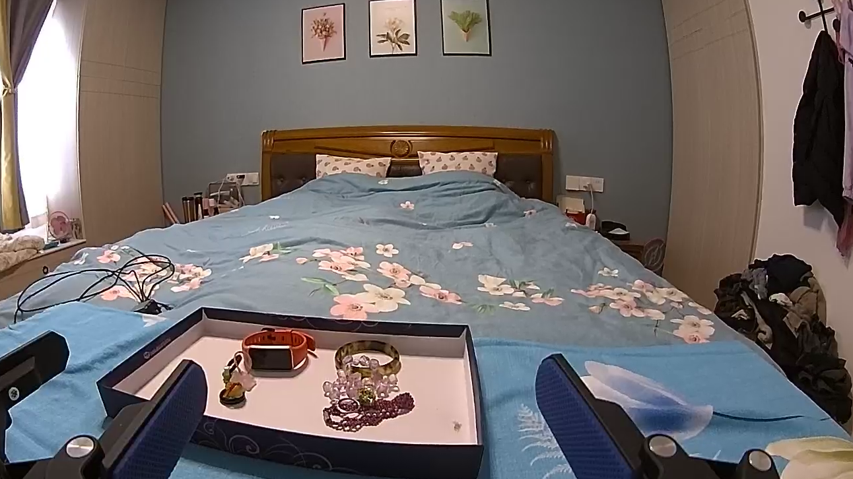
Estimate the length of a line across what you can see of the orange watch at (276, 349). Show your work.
Real span ≈ 6.7 cm
Endpoints: (241, 348), (312, 351)
Span in pixels = sqrt((312 - 241)^2 + (351 - 348)^2) = 71 px
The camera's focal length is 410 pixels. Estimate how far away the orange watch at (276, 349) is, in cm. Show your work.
Distance from the camera = focal length * real span / span in pixels = 410 * 6.7 / 71 = 38.7 cm
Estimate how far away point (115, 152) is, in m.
2.294
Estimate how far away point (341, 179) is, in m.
2.137
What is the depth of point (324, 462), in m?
0.233
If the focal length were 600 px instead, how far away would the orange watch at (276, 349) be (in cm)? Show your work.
Distance from the camera = focal length * real span / span in pixels = 600 * 6.7 / 71 = 56.6 cm
